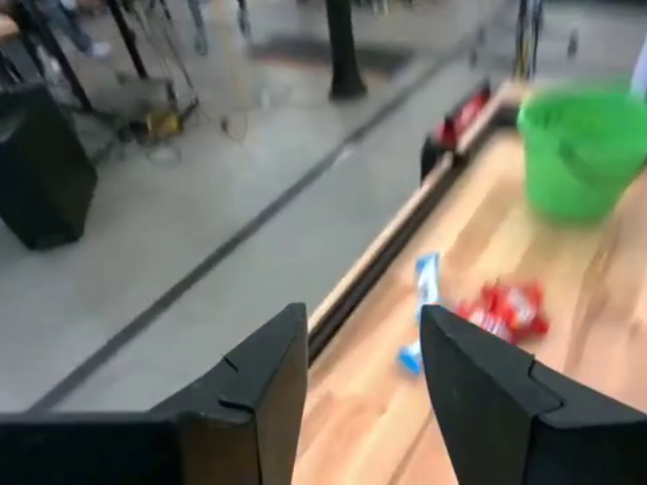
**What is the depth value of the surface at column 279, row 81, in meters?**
About 3.224 meters from the camera.

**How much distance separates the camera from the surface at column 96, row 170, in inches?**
Around 103.2 inches.

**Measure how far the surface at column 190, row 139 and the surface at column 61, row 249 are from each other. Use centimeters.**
Looks like 103.5 centimeters.

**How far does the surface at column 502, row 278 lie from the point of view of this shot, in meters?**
It's roughly 0.539 meters from the lens.

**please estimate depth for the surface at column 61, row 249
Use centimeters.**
Approximately 212.5 centimeters.

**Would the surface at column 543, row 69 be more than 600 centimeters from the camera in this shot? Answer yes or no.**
no

